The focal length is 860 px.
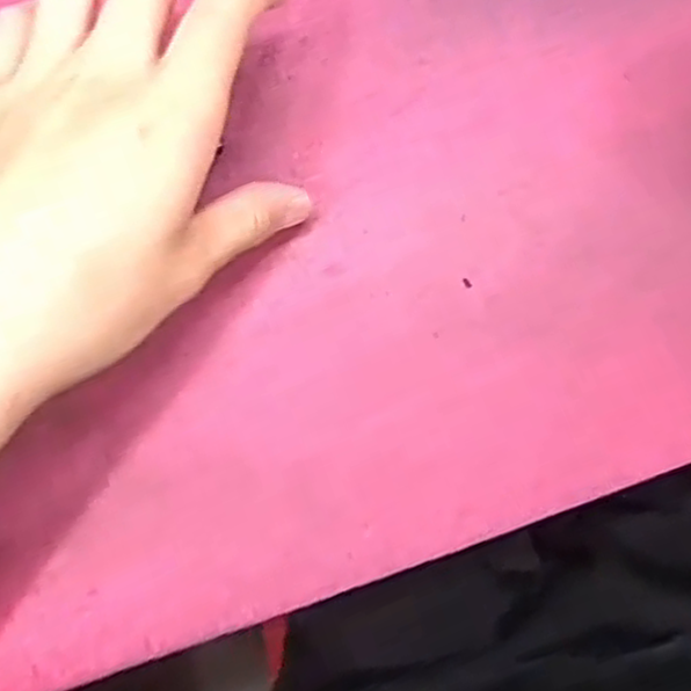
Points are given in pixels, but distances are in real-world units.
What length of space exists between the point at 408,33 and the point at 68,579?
0.217 m

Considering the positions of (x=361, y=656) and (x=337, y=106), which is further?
(x=361, y=656)

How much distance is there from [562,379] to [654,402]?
0.103 ft

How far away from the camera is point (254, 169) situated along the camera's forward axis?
0.300 metres

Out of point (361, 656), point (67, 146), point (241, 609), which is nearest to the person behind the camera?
point (67, 146)

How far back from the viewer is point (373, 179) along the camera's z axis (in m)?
0.301

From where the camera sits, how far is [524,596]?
17.68 inches

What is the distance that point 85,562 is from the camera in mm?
292

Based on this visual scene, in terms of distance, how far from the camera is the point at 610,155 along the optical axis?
30.2 centimetres

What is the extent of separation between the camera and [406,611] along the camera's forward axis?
43.5 cm

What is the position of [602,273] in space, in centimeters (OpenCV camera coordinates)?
(9.0, -2.6, 29.9)

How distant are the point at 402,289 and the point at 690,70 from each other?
0.455 feet

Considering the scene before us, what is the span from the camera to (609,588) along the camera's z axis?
0.454 metres

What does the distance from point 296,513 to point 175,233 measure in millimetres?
108

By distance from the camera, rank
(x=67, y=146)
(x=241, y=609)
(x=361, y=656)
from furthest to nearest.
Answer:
1. (x=361, y=656)
2. (x=241, y=609)
3. (x=67, y=146)

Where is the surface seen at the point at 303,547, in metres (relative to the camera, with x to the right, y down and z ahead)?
(-0.013, 0.061, 0.293)

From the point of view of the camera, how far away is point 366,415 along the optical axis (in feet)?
0.975

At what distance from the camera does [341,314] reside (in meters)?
0.298

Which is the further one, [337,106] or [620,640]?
[620,640]

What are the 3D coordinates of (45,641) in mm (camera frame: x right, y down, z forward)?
(-91, 87, 290)

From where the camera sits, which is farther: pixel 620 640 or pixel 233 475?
pixel 620 640

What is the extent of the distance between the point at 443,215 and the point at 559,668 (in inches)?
9.89

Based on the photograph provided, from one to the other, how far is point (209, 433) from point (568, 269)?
134 millimetres
